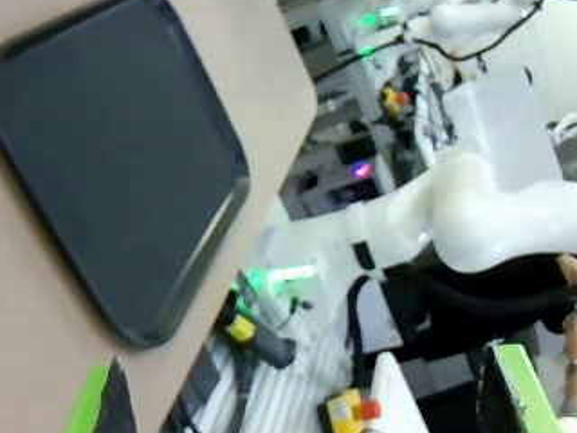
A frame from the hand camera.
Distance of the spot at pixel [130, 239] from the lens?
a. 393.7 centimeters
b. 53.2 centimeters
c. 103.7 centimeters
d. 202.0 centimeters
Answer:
b
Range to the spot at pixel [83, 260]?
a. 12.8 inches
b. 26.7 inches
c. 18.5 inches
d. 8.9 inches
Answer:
c
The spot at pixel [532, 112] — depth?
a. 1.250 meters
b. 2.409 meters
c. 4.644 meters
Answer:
b
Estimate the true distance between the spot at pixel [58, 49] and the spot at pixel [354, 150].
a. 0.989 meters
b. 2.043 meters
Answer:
b
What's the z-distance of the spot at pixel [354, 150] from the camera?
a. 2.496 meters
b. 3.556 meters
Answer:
a
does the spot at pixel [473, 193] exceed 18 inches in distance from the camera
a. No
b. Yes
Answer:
b
